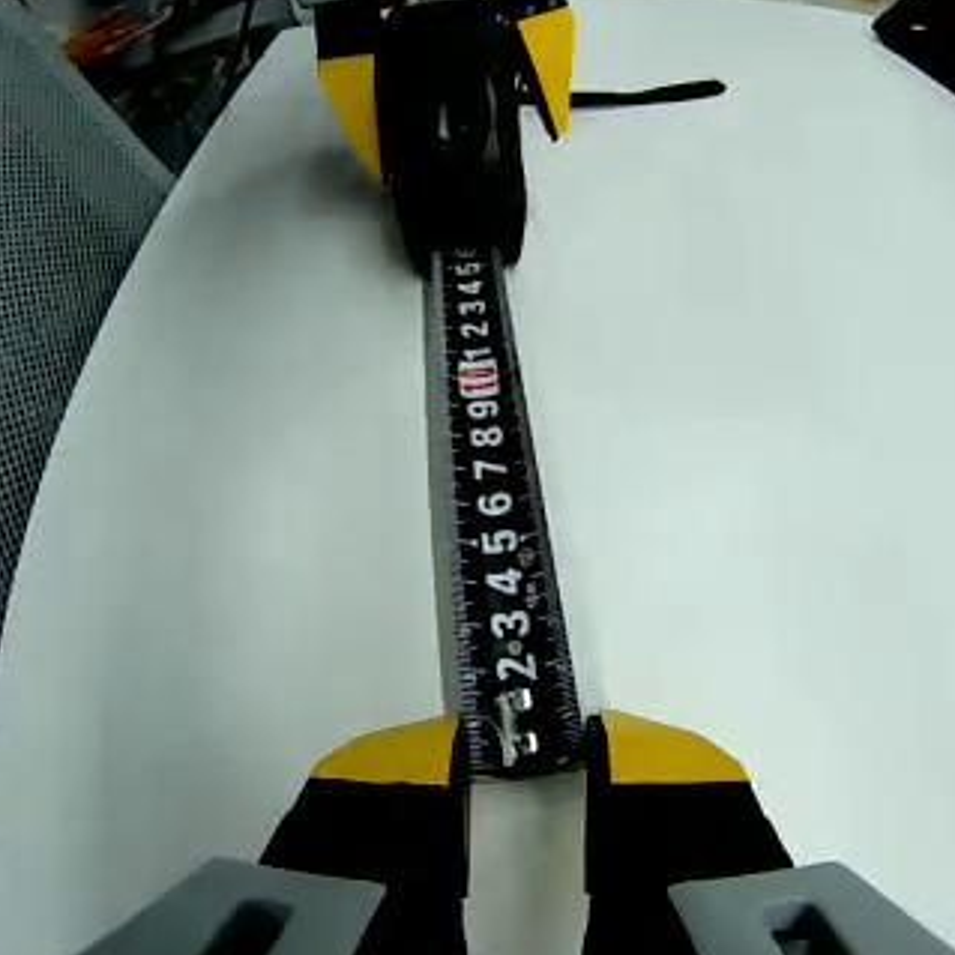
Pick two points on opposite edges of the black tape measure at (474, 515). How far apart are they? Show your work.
Physical span ~ 2.4 cm
Edges: (438, 522), (539, 504)
Apparent span = sqrt((539 - 438)**2 + (522 - 504)**2) = 103 px
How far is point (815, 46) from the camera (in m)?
0.376
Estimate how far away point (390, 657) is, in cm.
13.8
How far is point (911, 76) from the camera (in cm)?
35.3
